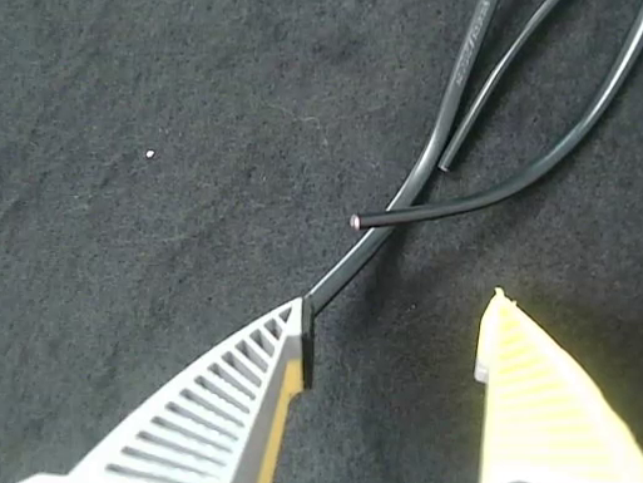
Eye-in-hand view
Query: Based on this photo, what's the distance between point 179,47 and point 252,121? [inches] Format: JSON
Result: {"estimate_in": 1.3}
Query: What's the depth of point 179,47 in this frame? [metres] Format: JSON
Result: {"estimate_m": 0.166}
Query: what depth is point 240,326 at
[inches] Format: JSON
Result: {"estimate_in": 6.0}
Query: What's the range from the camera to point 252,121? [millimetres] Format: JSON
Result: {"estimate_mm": 157}
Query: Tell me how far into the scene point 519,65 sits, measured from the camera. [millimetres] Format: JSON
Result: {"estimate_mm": 138}
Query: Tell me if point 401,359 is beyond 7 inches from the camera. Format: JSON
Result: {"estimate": false}
